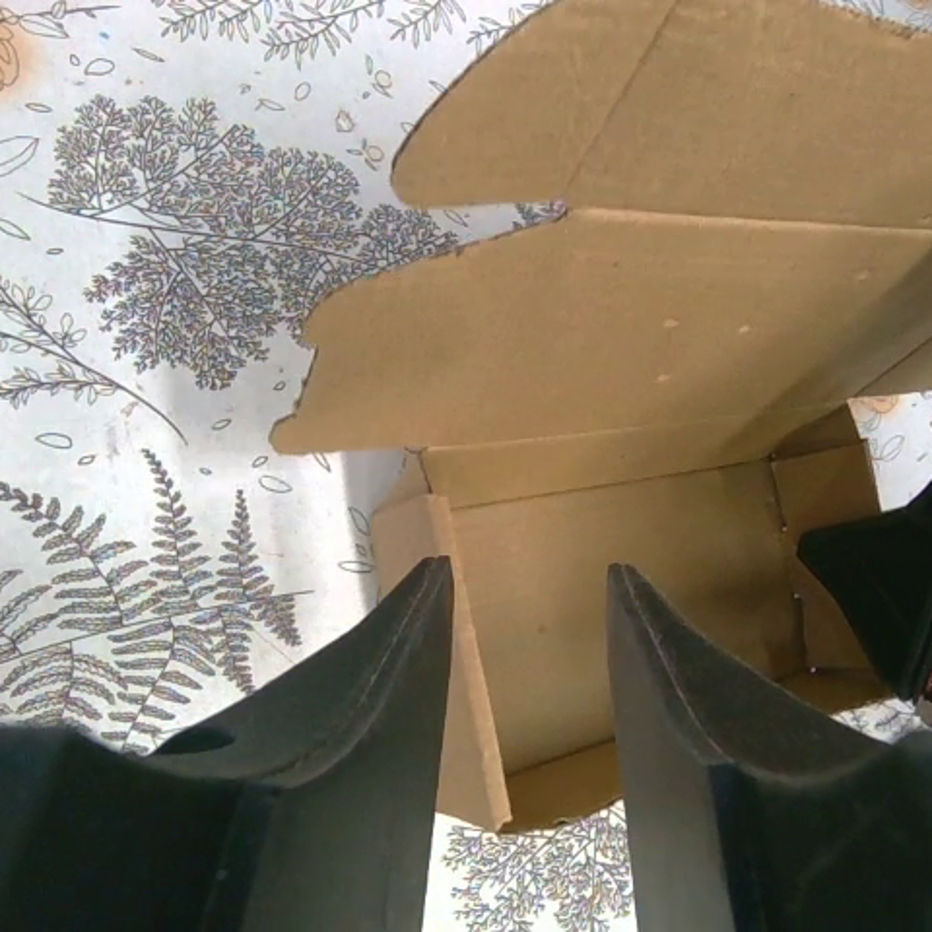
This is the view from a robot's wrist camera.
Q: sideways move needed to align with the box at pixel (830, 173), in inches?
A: 2.2 in to the right, roughly.
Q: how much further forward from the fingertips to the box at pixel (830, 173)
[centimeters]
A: 6.1 cm forward.
